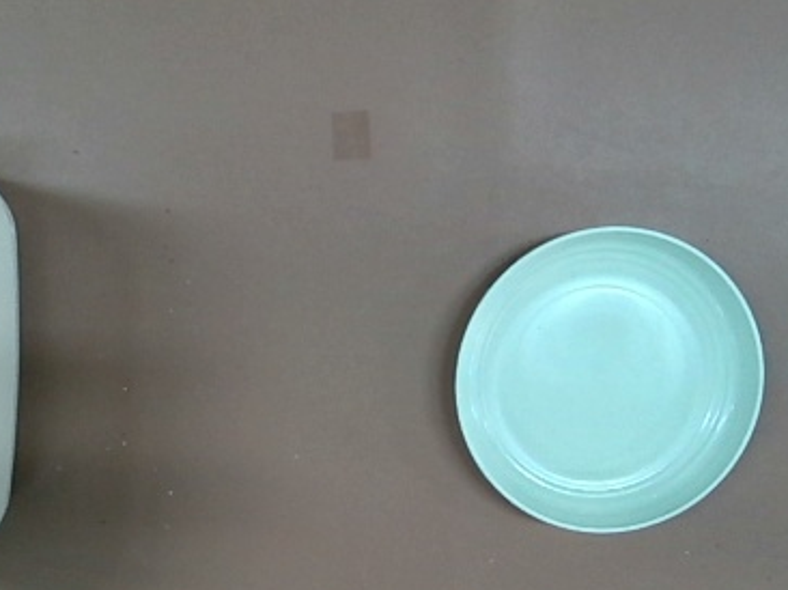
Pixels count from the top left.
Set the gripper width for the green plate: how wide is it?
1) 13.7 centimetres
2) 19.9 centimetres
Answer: 2)
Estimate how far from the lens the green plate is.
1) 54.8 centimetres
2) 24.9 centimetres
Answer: 1)
